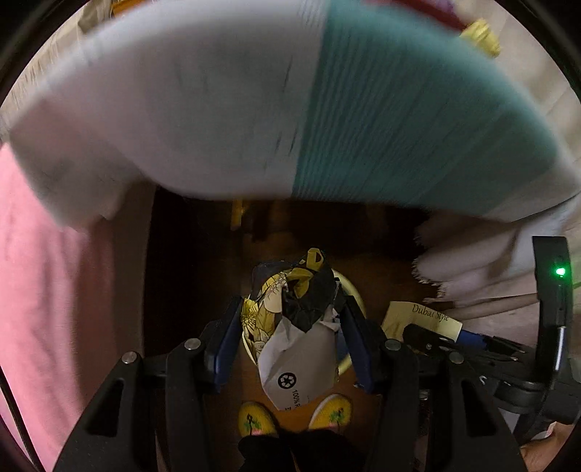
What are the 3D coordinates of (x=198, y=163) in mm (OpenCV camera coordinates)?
(-57, -52, 127)

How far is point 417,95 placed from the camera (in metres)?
0.076

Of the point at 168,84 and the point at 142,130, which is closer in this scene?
the point at 168,84

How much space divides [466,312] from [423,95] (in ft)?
2.155

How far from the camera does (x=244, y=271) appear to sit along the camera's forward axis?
26.33 inches

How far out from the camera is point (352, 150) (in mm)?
118

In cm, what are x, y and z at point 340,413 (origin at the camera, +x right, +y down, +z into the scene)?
(14.9, 49.3, 51.0)

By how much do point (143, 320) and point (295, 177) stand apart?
0.384 metres

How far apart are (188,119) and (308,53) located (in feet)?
0.218

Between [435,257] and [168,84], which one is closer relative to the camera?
[168,84]

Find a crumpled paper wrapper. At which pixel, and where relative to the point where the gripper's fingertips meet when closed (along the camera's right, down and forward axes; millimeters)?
(294, 337), offset (3, 6, -37)

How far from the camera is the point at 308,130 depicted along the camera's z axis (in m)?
0.105

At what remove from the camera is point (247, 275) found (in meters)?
0.666

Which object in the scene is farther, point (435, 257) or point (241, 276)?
point (241, 276)

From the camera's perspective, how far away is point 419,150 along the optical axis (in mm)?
111

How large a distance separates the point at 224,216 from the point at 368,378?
2.325ft

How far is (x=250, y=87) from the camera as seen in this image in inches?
3.13

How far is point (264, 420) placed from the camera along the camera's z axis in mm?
502
